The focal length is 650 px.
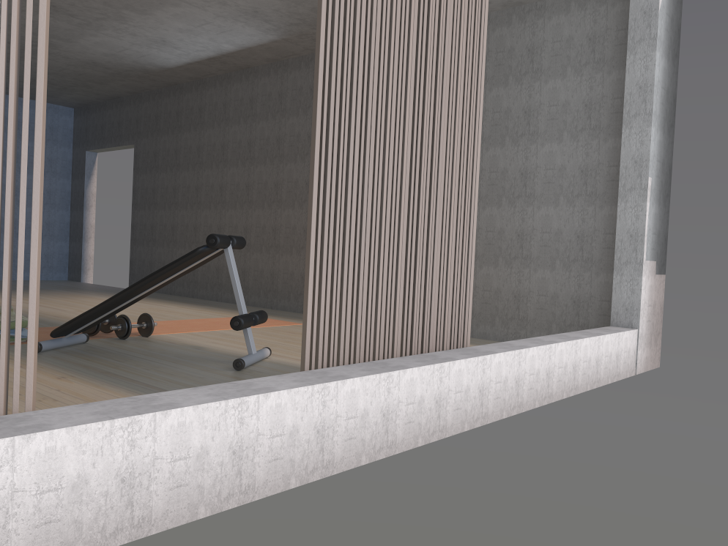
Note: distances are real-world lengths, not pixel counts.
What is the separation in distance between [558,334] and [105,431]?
2.86 meters

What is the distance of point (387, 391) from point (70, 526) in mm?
1150

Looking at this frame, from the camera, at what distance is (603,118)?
4.86 m

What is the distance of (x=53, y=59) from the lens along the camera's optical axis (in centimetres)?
759

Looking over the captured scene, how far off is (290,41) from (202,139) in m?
2.17

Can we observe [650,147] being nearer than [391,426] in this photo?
No

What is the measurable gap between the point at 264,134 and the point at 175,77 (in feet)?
5.59

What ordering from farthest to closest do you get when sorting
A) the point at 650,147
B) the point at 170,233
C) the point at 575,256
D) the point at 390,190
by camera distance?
the point at 170,233, the point at 575,256, the point at 650,147, the point at 390,190

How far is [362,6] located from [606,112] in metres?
3.03

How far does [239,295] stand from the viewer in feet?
12.4

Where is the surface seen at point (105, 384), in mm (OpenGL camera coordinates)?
(-1222, -529, -3070)

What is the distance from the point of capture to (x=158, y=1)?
559 centimetres

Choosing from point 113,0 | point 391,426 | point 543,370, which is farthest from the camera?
point 113,0

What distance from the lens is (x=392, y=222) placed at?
8.62 feet

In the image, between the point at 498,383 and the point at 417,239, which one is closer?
the point at 417,239

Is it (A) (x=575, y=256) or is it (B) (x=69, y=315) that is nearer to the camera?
(A) (x=575, y=256)

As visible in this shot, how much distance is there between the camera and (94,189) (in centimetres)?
1026

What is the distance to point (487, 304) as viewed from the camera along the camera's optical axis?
548cm

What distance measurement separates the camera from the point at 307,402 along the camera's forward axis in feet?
6.63

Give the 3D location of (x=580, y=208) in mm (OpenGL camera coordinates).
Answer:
(1653, 490, -4967)

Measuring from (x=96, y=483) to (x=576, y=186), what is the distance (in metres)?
4.30

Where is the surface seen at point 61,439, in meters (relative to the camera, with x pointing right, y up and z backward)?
(-0.67, -0.37, -1.44)

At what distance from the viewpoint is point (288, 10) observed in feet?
18.6
